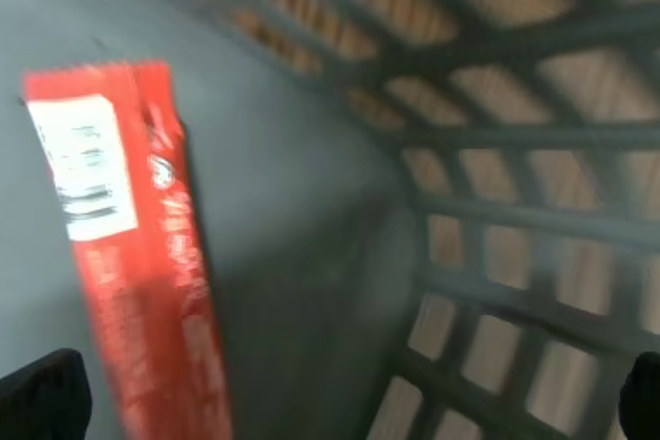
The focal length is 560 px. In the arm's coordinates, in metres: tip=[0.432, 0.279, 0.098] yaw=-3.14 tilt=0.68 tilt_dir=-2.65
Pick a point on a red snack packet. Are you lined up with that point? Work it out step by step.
Red snack packet: at (111, 134)
Spot straight below the gripper: (200, 277)
Offset right in the picture ≈ -0.019 m
Offset up in the picture ≈ 0.039 m
Picture right, in the arm's axes = (cos(yaw), sin(yaw)) = (cos(-3.14), sin(-3.14)) = (-1.000, -0.002)
Picture up, in the arm's axes = (-sin(yaw), cos(yaw)) = (0.002, -1.000)
Move = offset right × picture right + offset up × picture up = -0.019 × (-1.000, -0.002) + 0.039 × (0.002, -1.000) = (0.019, -0.039) m
Target = tip + move = (0.432, 0.279) + (0.019, -0.039) = (0.451, 0.240) m
Distance to move = √(0.019² + (-0.039)²) = 0.043 m
Lined up (within 0.02 m)? 0.043 ≥ 0.02, so no
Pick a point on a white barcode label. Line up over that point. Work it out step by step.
White barcode label: at (77, 122)
Spot straight below the gripper: (200, 277)
Offset right in the picture ≈ -0.027 m
Offset up in the picture ≈ 0.042 m
Picture right, in the arm's axes = (cos(yaw), sin(yaw)) = (cos(-3.14), sin(-3.14)) = (-1.000, -0.002)
Picture up, in the arm's axes = (-sin(yaw), cos(yaw)) = (0.002, -1.000)
Move = offset right × picture right + offset up × picture up = -0.027 × (-1.000, -0.002) + 0.042 × (0.002, -1.000) = (0.027, -0.042) m
Target = tip + move = (0.432, 0.279) + (0.027, -0.042) = (0.459, 0.237) m
Distance to move = √(0.027² + (-0.042)²) = 0.050 m
Lined up before the move (within 0.02 m)? 0.050 ≥ 0.02, so no
